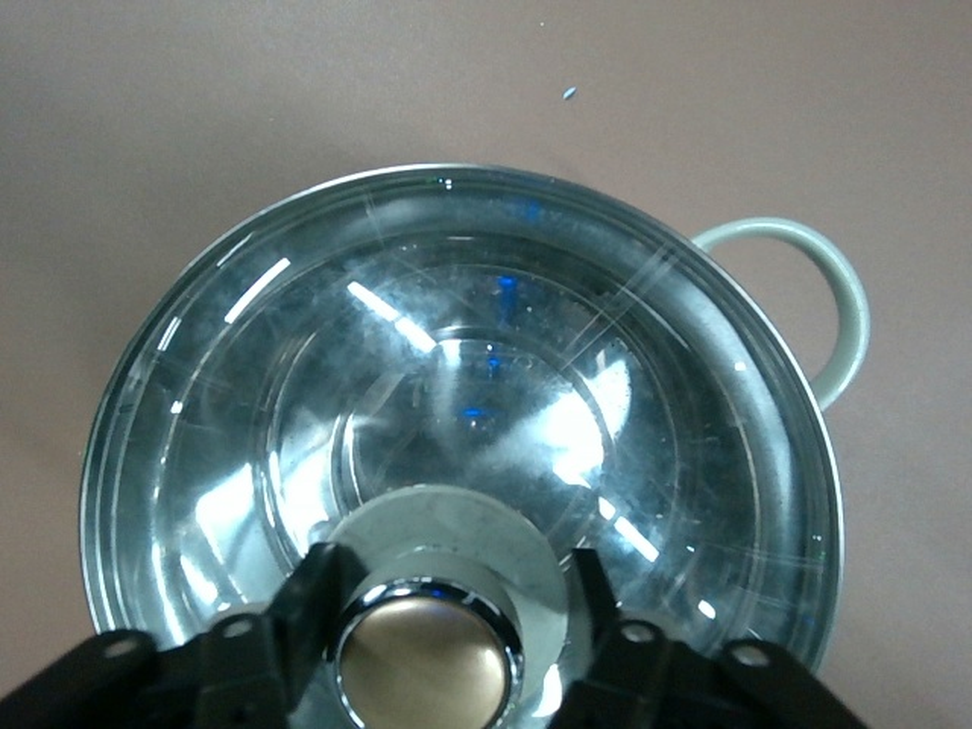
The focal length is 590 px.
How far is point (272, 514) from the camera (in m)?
0.24
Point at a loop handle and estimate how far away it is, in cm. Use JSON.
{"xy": [820, 296], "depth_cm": 30.0}
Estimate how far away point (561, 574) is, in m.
0.16
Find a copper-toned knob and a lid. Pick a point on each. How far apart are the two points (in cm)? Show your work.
Copper-toned knob: at (424, 665), depth ≈ 13.1 cm
Lid: at (454, 395), depth ≈ 27.8 cm
Offset in the image plane ≈ 5.4 cm
Depth offset = 27.8 − 13.1 = 14.7 cm
Total distance = √(offset in the image plane² + depth offset²) = √(5.4² + 14.7²) = 15.7 cm
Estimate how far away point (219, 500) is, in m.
0.22
